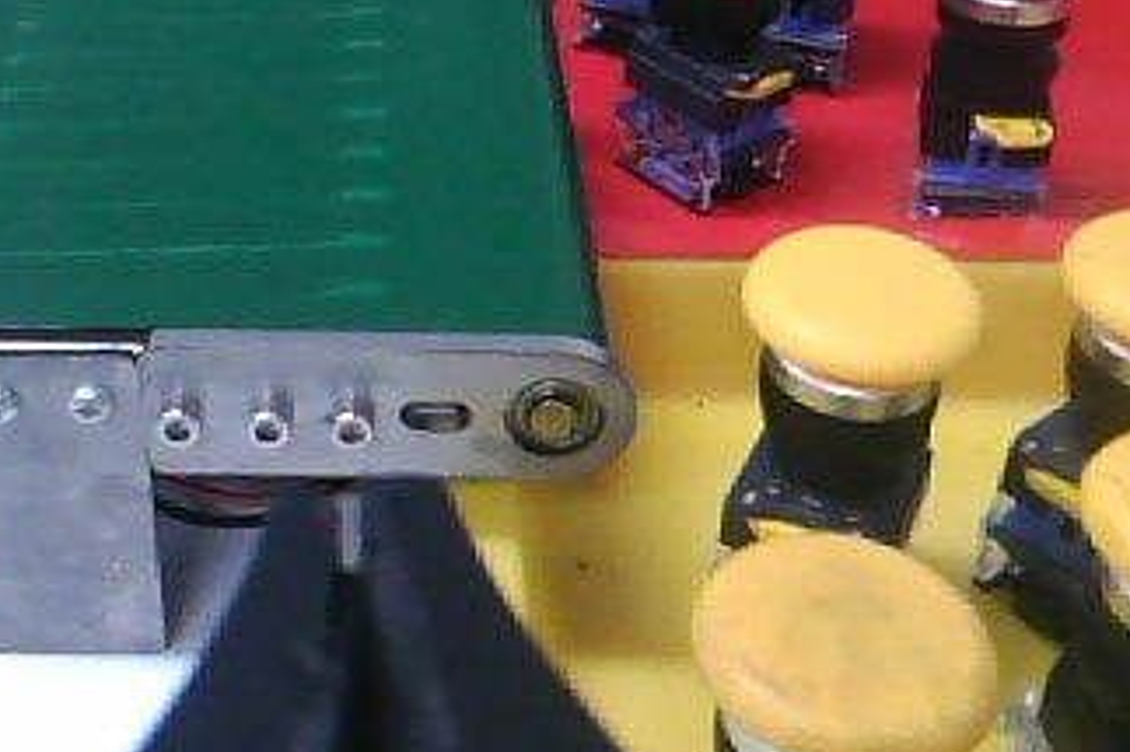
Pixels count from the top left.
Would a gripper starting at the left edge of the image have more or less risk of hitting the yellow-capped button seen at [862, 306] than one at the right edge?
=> less
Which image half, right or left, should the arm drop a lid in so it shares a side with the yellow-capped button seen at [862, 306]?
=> right
